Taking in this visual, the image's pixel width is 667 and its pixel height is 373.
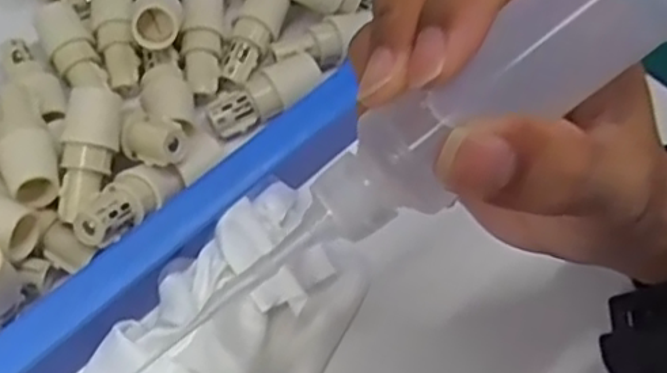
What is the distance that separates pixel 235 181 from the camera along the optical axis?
0.309 m

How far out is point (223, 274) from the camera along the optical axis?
30.5cm

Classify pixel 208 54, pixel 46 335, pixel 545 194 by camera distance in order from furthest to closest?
pixel 208 54, pixel 46 335, pixel 545 194

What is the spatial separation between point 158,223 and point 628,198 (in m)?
0.175

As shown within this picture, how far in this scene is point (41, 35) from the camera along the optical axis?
0.353 m

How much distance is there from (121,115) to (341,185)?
154 millimetres

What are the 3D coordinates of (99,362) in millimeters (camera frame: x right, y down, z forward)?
(-87, 66, 289)

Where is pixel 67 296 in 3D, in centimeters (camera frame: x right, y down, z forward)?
(-9.9, 4.1, 28.7)

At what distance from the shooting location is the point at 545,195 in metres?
0.181

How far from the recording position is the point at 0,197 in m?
0.287

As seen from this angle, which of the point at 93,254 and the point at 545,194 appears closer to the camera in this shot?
the point at 545,194

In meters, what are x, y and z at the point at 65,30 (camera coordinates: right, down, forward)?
(-0.123, -0.072, 0.352)

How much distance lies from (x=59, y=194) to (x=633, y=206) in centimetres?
20.4

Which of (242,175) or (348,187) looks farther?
(242,175)

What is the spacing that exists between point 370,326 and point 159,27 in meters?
0.161

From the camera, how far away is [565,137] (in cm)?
18.3

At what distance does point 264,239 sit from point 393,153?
0.428ft

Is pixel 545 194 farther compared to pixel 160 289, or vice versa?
pixel 160 289

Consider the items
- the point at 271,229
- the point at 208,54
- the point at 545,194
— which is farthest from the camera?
the point at 208,54

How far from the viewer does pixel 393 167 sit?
185 mm

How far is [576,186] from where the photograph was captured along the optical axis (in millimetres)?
180

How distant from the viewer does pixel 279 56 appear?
367 mm

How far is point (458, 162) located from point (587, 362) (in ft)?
0.607
